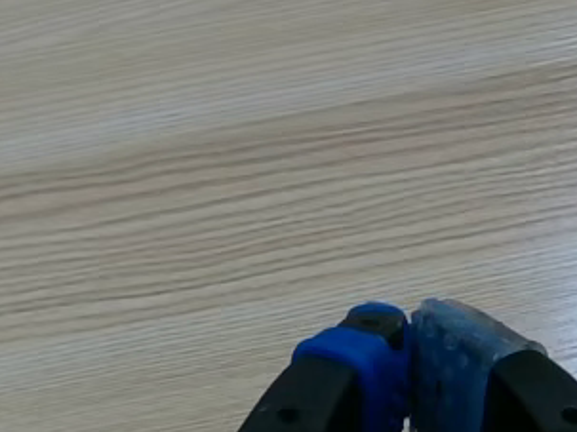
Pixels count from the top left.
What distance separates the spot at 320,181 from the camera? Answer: Depth: 26.0 cm.
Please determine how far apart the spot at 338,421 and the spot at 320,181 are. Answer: About 17.1 cm.
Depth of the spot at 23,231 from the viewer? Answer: Maybe 26.9 cm.
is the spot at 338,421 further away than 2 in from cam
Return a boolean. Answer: true
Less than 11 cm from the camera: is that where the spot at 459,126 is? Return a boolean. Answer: false
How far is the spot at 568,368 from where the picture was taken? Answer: 20.0 cm or so.
